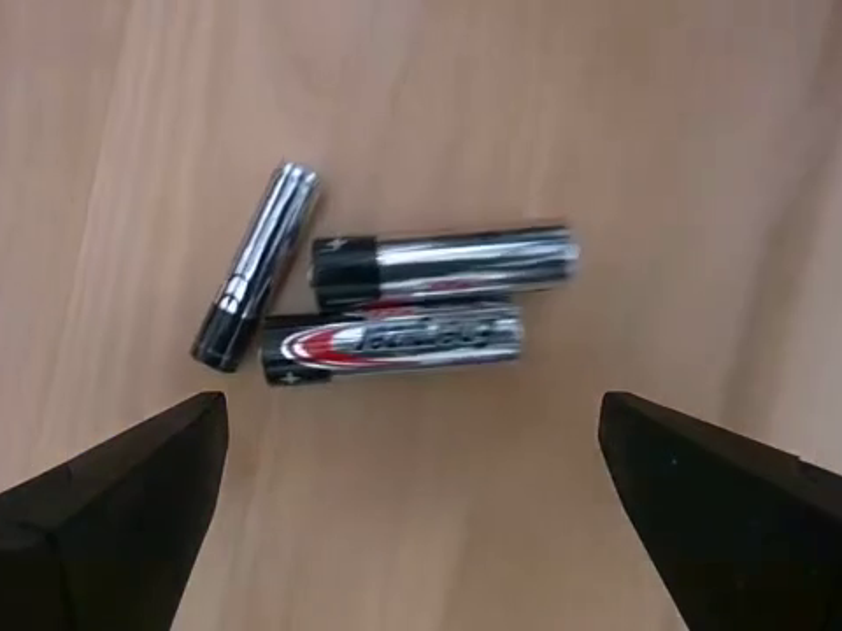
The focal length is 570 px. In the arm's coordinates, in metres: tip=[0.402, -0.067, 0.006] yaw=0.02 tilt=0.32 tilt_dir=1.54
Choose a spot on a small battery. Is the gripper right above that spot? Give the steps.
Small battery: at (371, 270)
Going straight down, the gripper lands at: (420, 409)
Gap right in the picture ≈ -0.010 m
Gap up in the picture ≈ 0.029 m
Picture right, in the arm's axes = (cos(yaw), sin(yaw)) = (cos(0.02), sin(0.02)) = (1.000, 0.020)
Picture up, in the arm's axes = (-sin(yaw), cos(yaw)) = (-0.020, 1.000)
Move = gap right × picture right + gap up × picture up = -0.010 × (1.000, 0.020) + 0.029 × (-0.020, 1.000) = (-0.011, 0.029) m
Goal = tip + move = (0.402, -0.067) + (-0.011, 0.029) = (0.391, -0.038) m
Distance to move = √((-0.011)² + 0.029²) = 0.031 m
Lined up (within 0.02 m)? 0.031 ≥ 0.02, so no
